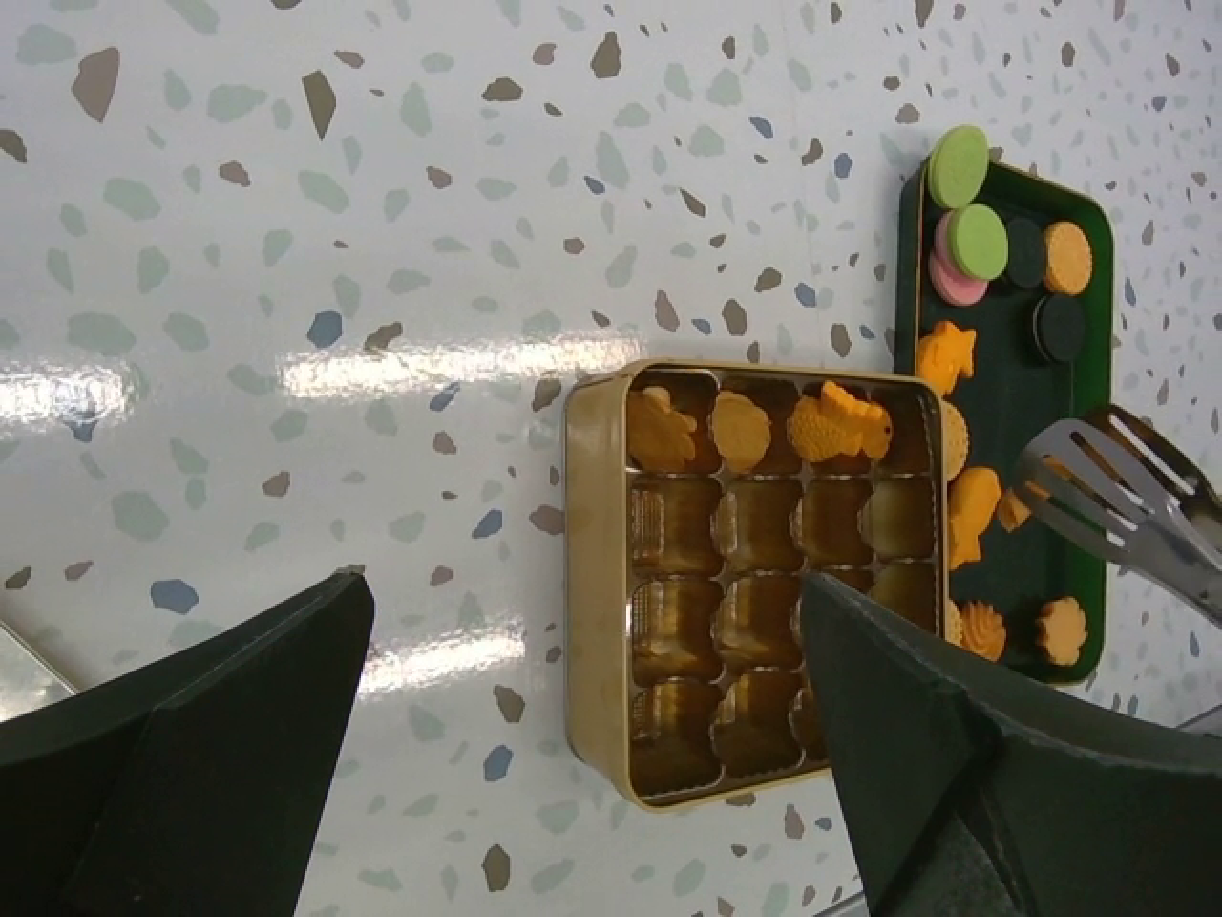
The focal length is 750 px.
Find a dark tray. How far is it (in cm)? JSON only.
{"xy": [1016, 396], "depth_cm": 47.5}
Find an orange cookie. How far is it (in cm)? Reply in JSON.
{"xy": [1066, 276], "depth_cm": 47.6}
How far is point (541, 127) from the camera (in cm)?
33.6
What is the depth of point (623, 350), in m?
0.352
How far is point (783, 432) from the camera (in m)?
0.348
